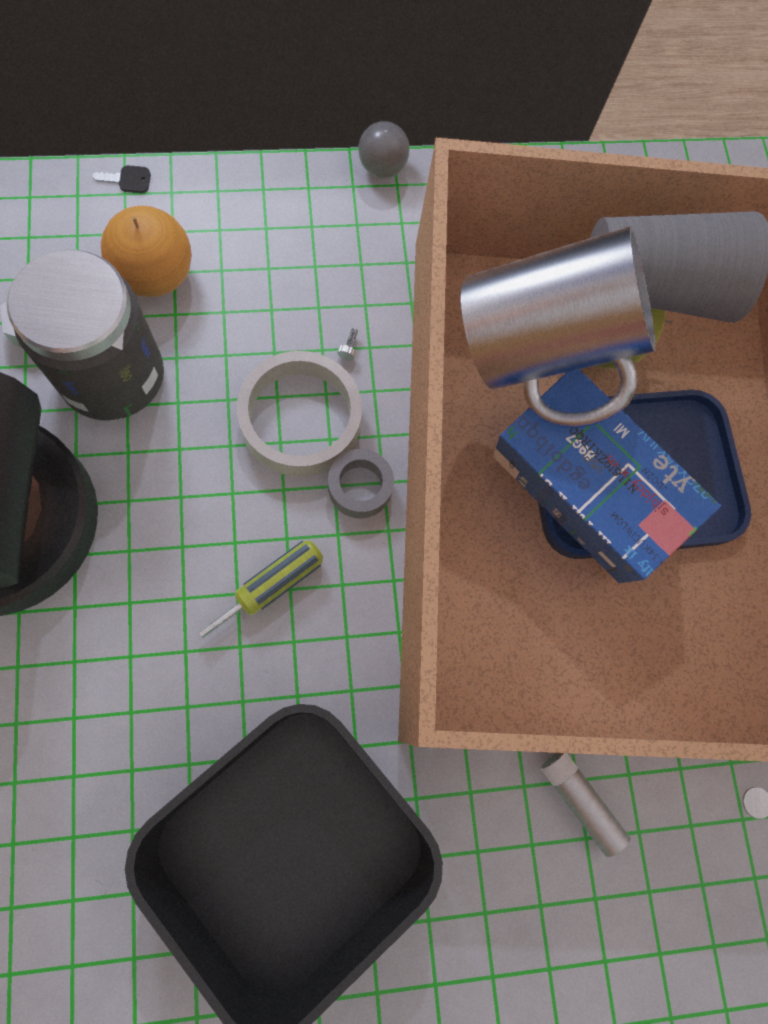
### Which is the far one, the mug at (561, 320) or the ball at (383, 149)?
the ball

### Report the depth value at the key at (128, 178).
63.1 centimetres

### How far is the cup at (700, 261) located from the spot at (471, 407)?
19.0 centimetres

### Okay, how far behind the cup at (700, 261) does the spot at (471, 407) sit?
10.8 centimetres

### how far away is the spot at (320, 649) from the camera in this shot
54.4 centimetres

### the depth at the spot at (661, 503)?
49.2 centimetres

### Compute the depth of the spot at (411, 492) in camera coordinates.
54.3 centimetres

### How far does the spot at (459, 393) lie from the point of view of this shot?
60.2 centimetres

